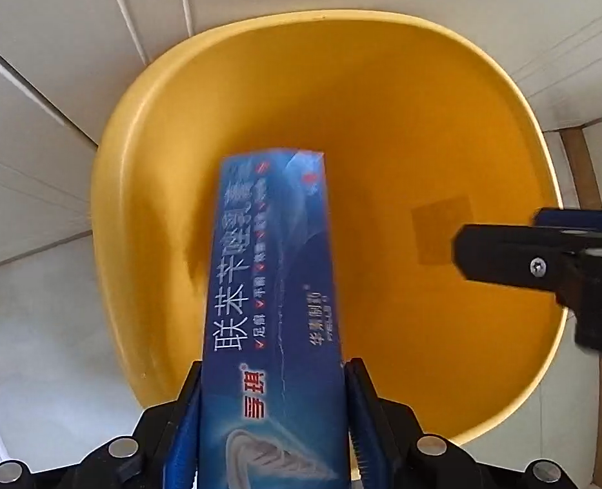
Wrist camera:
the surface at (16, 20) / the surface at (20, 152) distance (millimeters): 137
the surface at (446, 13) / the surface at (366, 9) distance (millimeters): 52
the surface at (360, 339) / the surface at (495, 53) distance (millimeters): 260
range to the surface at (16, 20) (millimeters): 102
the surface at (495, 53) camera range (millimeters): 251
the surface at (366, 9) depth value (millimeters): 173
the surface at (446, 13) observed depth (millimeters): 186
